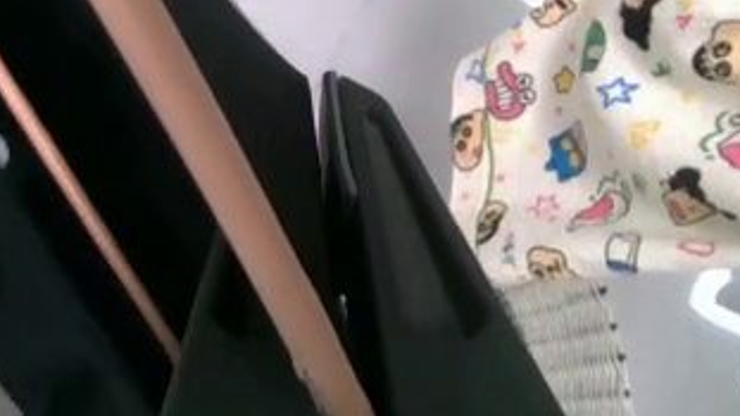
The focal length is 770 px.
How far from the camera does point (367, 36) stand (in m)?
1.391

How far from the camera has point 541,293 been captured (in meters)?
1.031

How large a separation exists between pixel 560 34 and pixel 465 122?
113 mm

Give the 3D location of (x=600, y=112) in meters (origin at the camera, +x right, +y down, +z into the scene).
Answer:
(0.166, -0.072, 0.583)

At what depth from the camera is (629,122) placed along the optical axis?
0.555m

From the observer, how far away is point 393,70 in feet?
4.613

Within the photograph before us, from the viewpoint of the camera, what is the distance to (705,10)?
50.1 centimetres

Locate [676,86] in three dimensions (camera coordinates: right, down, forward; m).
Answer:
(0.200, -0.082, 0.530)

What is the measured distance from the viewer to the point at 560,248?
0.584 metres

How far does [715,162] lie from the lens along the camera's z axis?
49.7cm

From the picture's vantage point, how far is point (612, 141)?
571 millimetres

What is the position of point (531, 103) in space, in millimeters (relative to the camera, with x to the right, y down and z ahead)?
(137, -92, 677)

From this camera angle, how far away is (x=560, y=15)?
656 mm

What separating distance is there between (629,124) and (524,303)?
20.71 inches
